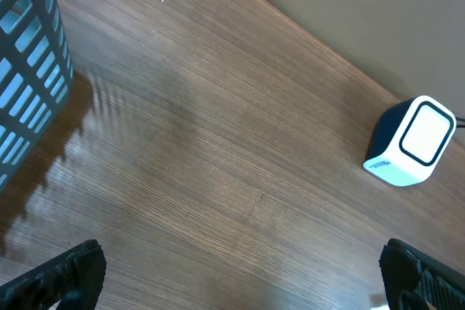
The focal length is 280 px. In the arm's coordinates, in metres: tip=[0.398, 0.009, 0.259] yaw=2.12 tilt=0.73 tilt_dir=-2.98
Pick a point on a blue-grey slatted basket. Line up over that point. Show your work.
Blue-grey slatted basket: pixel (21, 68)
Spot straight below the gripper: (174, 225)
Gap right in the image ≈ -0.127 m
Gap up in the image ≈ 0.116 m
Image right, in the arm's axes = (cos(yaw), sin(yaw)) = (cos(2.12), sin(2.12)) = (-0.522, 0.853)
Image up, in the arm's axes = (-sin(yaw), cos(yaw)) = (-0.853, -0.522)
Move = gap right × image right + gap up × image up = -0.127 × (-0.522, 0.853) + 0.116 × (-0.853, -0.522) = (-0.033, -0.169) m
Target = tip + move = (0.398, 0.009) + (-0.033, -0.169) = (0.365, -0.160) m
Distance to move = √((-0.033)² + (-0.169)²) = 0.172 m
Lined up before the move (within 0.02 m)? 0.172 ≥ 0.02, so no
